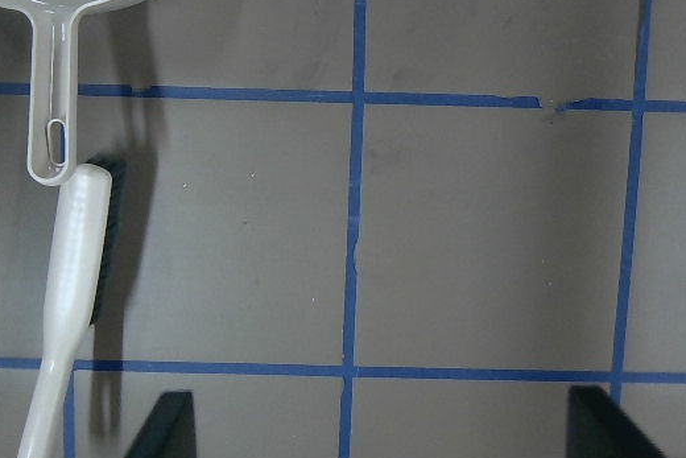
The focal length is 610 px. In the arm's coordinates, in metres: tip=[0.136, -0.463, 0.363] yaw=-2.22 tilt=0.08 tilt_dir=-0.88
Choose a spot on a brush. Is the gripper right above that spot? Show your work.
Brush: at (89, 196)
Going straight down, the gripper lands at: (344, 239)
Offset right in the image ≈ -0.192 m
Offset up in the image ≈ 0.044 m
Image right, in the arm's axes = (cos(yaw), sin(yaw)) = (cos(-2.22), sin(-2.22)) = (-0.605, -0.797)
Image up, in the arm's axes = (-sin(yaw), cos(yaw)) = (0.797, -0.605)
Move = offset right × image right + offset up × image up = -0.192 × (-0.605, -0.797) + 0.044 × (0.797, -0.605) = (0.151, 0.126) m
New position = tip + move = (0.136, -0.463) + (0.151, 0.126) = (0.287, -0.337) m
Length of the move = √(0.151² + 0.126²) = 0.197 m
Lined up (within 0.02 m)? 0.197 ≥ 0.02, so no
